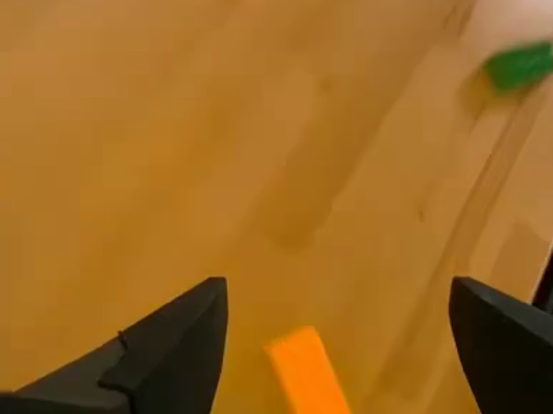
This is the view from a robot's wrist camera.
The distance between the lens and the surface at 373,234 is 0.37 m.
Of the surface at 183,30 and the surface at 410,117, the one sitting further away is the surface at 410,117.
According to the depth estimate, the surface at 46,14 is 0.32 m from the camera.
